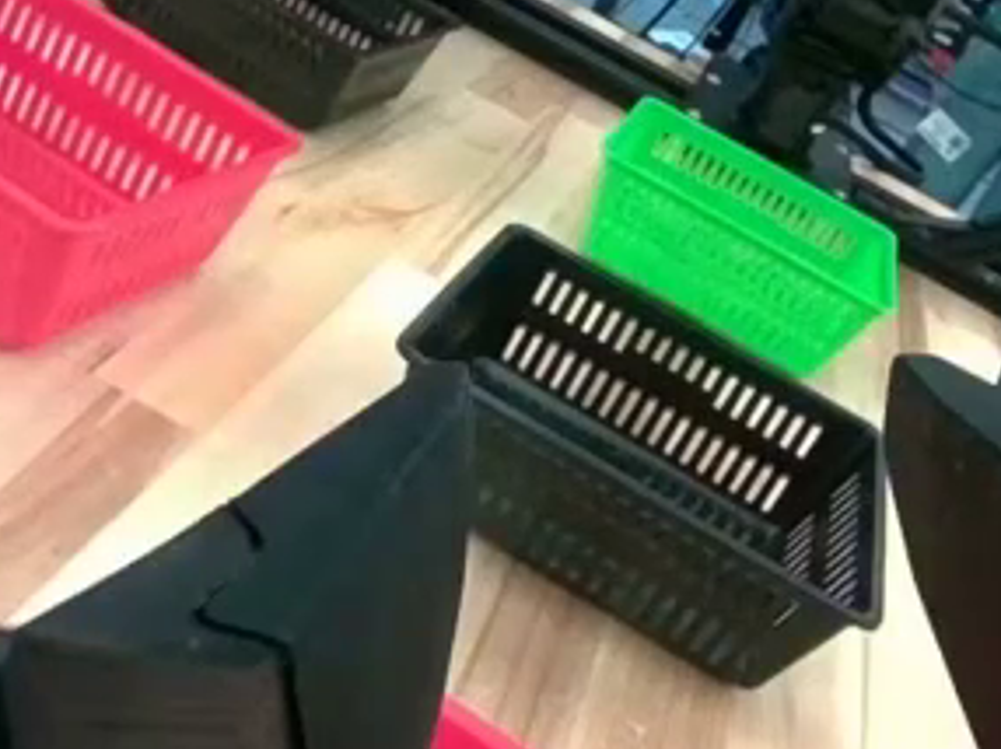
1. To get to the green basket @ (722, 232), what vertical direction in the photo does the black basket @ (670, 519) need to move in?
up
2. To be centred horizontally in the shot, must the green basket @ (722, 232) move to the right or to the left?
left
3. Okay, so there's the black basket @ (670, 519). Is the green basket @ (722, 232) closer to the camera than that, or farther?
farther
